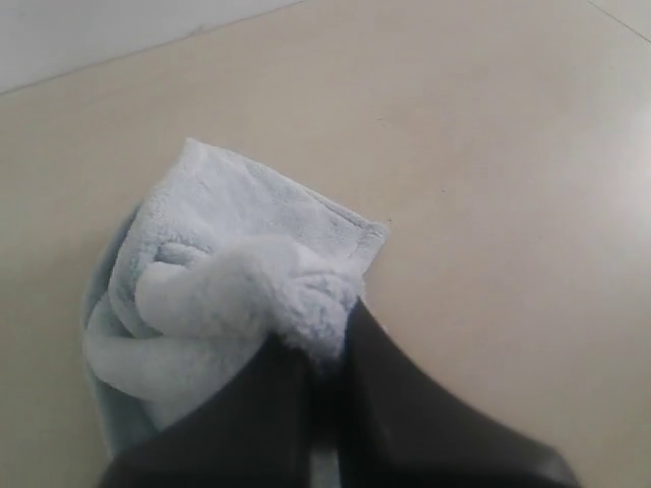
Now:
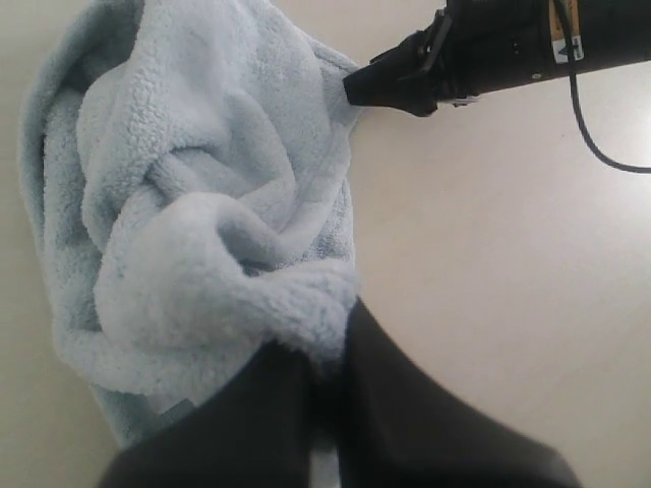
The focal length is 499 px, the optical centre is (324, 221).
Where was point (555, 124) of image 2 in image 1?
[534, 229]
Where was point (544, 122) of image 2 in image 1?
[523, 229]
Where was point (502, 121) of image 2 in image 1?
[485, 237]
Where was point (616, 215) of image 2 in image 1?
[606, 306]
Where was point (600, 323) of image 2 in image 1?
[610, 420]
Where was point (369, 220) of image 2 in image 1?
hidden
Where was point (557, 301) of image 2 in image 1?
[567, 405]
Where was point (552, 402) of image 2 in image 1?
out of view
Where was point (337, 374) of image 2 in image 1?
on the gripper
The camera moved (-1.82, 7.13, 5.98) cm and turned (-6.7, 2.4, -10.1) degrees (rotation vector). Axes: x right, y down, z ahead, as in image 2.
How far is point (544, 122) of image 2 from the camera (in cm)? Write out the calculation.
Same point in image 1: (523, 229)
Lens distortion: small
Corrected for the turn = (523, 229) rotated by (6.7, -2.4, 10.1) degrees = (500, 204)
Parallax in y = 204 − 122 = 82 px
Pixels from centre = 204 − 221 = -17 px
Depth = (focal length × move down − pixels from centre × move ahead) / parallax = (499 × 7.13 − (-17) × 5.98) / 82 = (3557.87 − (-101.66)) / 82 = 3659.53 / 82 = 44.6 cm
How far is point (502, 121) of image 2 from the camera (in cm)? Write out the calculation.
Same point in image 1: (485, 237)
Lens distortion: small
Corrected for the turn = (485, 237) rotated by (6.7, -2.4, 10.1) degrees = (462, 205)
Parallax in y = 205 − 121 = 84 px
Pixels from centre = 205 − 221 = -16 px
Depth = (focal length × move down − pixels from centre × move ahead) / parallax = (499 × 7.13 − (-16) × 5.98) / 84 = (3557.87 − (-95.68)) / 84 = 3653.55 / 84 = 43.5 cm
